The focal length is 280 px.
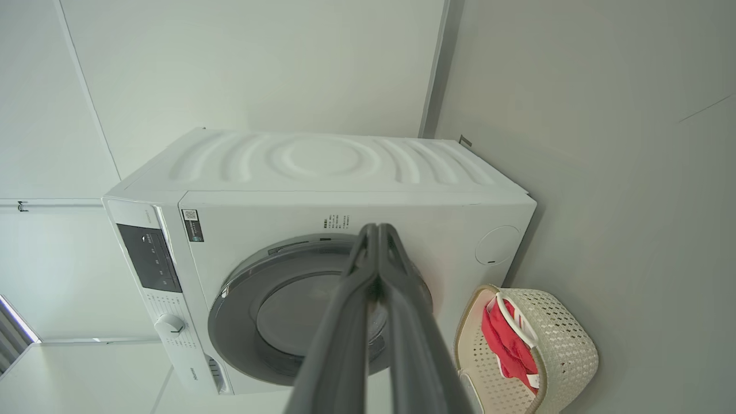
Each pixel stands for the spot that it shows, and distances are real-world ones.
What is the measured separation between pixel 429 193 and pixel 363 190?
0.412 ft

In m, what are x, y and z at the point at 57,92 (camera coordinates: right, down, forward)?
(-0.860, -0.313, 0.747)

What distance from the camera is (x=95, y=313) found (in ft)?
3.708

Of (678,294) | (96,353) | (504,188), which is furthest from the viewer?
(96,353)

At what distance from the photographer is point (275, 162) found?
1.773 ft

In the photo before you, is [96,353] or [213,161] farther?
[96,353]

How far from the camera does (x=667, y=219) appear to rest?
0.362 meters

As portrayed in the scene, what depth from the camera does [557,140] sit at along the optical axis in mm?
545

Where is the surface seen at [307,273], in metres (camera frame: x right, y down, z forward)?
(-0.106, 0.127, 0.520)

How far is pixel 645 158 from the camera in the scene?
15.60 inches

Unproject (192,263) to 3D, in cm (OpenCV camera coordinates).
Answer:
(-28.9, 9.9, 47.2)

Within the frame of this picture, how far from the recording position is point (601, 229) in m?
0.457

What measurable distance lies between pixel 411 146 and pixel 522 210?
0.329 meters

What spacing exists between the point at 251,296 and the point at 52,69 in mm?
854

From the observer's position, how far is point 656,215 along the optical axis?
0.376 m

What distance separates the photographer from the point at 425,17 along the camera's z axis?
0.832 m

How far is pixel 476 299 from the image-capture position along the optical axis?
577 millimetres

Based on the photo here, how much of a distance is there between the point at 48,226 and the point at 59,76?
0.532 m

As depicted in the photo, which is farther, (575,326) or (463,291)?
(463,291)

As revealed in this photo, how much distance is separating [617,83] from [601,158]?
11.9 centimetres

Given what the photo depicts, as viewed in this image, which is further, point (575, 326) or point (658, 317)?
point (575, 326)

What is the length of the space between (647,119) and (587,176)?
12.3 cm

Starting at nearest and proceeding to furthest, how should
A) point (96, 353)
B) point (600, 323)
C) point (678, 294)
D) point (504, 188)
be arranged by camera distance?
point (678, 294)
point (600, 323)
point (504, 188)
point (96, 353)
